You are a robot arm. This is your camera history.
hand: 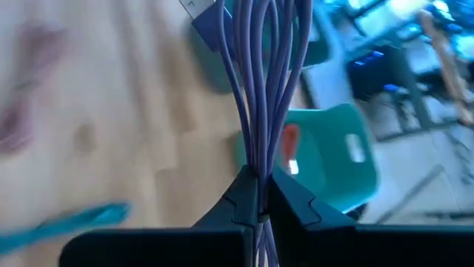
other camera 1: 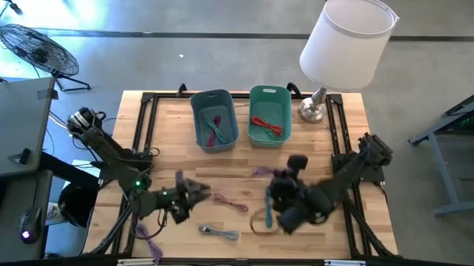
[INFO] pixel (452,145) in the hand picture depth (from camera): 3.50 metres
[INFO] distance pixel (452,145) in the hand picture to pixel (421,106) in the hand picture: 1.76 metres
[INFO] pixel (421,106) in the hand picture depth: 2.40 metres
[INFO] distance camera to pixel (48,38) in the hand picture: 0.28 metres
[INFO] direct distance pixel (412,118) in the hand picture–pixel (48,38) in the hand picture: 3.19 metres
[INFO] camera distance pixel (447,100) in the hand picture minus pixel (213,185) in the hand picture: 2.07 metres
